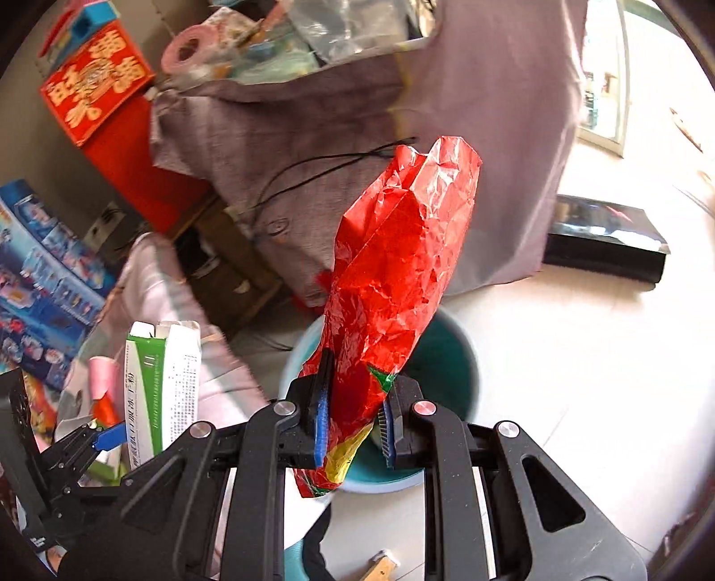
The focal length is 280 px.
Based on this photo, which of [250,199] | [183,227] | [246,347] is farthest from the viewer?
[246,347]

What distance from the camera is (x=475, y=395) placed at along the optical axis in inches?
9.15

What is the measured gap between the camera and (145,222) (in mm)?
786

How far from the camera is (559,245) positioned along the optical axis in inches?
25.79

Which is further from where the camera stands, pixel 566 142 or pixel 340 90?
pixel 340 90

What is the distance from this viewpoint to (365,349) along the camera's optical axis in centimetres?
8.2

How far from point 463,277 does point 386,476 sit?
351 mm

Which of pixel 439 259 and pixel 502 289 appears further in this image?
pixel 502 289

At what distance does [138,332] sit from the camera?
181 mm

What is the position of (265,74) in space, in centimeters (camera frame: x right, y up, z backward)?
(-19.8, 48.1, -45.8)

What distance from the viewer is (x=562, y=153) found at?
259 mm

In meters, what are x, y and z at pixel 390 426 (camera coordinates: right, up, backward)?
(0.011, -0.041, -0.074)

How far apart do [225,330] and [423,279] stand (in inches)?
32.82

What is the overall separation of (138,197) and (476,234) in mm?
763

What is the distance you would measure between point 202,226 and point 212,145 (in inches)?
9.66

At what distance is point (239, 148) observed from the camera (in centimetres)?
44.2

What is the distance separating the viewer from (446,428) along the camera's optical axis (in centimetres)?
6.6
